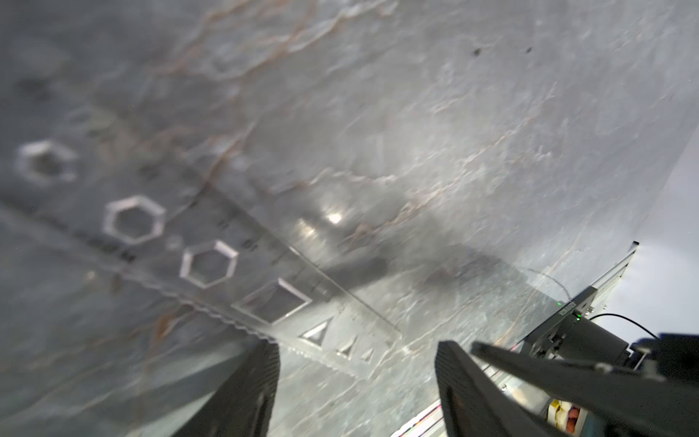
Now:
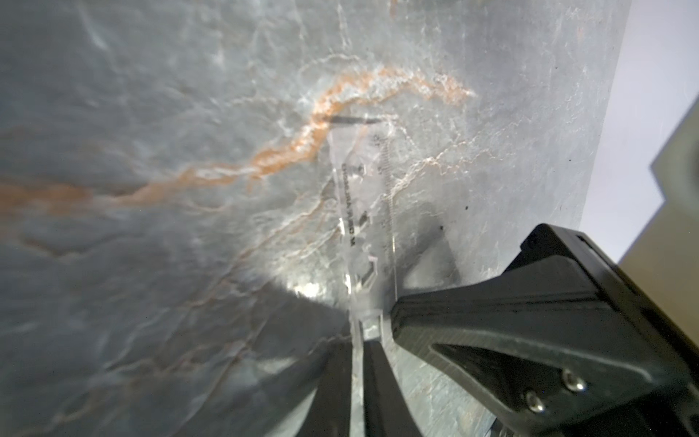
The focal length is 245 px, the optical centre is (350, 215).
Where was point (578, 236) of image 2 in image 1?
moved
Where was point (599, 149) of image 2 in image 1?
out of view
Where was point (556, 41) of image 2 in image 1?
out of view
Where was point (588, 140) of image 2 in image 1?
out of view
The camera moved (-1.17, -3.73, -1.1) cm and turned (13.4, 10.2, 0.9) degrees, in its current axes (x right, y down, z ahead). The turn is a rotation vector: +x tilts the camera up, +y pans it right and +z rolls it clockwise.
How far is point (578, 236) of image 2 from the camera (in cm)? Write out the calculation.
Same point in image 1: it moved, so can't triangulate
Depth by eye ~ 12.0 cm
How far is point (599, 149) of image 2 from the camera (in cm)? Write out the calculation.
Same point in image 1: out of view, so can't triangulate
Depth by eye ~ 44.8 cm
